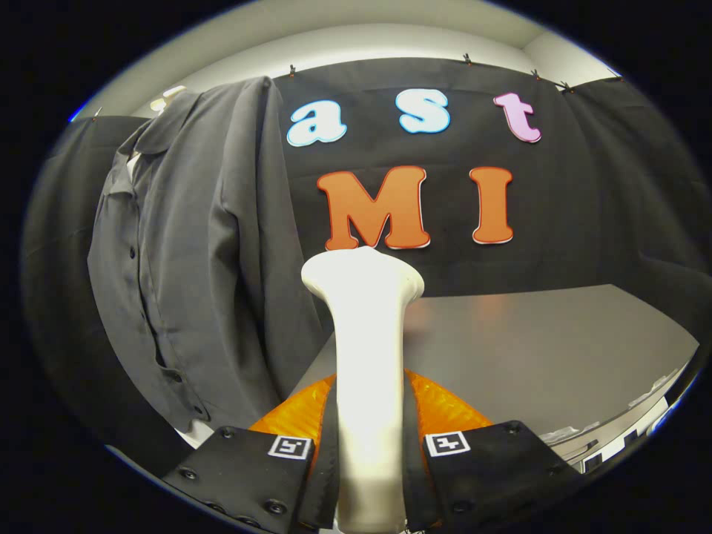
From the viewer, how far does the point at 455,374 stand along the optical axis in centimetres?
19.4

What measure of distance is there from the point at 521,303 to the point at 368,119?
2.740ft

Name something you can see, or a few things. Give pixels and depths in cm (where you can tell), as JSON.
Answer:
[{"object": "table", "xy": [543, 348], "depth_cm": 19.5}, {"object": "garment steamer", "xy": [365, 348], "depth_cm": 11.9}, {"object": "shirt", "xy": [187, 252], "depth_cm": 21.9}, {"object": "pale hanger", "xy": [166, 96]}]

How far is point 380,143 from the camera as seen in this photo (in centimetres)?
75.1

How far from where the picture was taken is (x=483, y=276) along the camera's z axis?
814 millimetres

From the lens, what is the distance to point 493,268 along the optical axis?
802mm

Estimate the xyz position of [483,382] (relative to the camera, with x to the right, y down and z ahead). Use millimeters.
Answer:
(113, 119, 174)

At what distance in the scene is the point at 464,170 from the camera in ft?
2.413

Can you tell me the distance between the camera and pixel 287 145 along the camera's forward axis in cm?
79.6

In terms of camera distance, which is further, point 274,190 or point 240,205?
point 274,190

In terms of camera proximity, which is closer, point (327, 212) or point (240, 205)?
point (240, 205)

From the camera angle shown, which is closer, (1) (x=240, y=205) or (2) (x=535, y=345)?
(1) (x=240, y=205)

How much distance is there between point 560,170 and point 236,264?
113.3 centimetres

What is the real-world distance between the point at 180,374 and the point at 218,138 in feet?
1.165

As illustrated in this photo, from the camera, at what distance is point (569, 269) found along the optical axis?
28.73 inches

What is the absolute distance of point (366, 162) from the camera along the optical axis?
2.532ft

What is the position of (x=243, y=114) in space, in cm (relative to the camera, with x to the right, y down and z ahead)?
(-12.8, -19.5, 19.6)

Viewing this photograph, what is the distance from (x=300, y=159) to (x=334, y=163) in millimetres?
138
